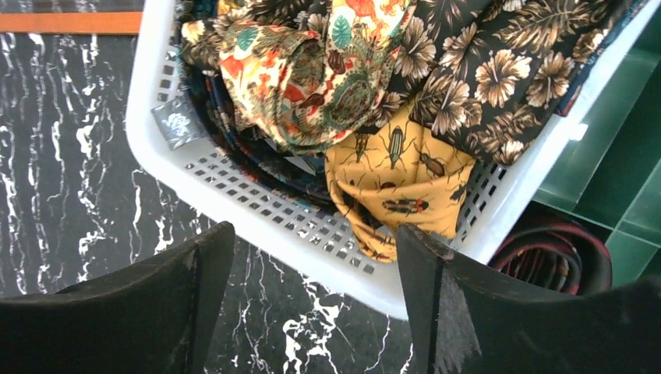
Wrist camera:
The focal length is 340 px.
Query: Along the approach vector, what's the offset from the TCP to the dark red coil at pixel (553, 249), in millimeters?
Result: About 9 mm, forward only.
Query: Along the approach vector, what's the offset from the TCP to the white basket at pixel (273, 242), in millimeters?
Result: About 37 mm, forward only.
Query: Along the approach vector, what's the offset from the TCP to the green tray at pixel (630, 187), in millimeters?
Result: About 41 mm, forward only.
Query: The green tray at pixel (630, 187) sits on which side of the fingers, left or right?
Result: From what I can see, right.
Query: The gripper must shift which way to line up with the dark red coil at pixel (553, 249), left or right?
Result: The answer is right.
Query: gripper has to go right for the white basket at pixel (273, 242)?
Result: No.
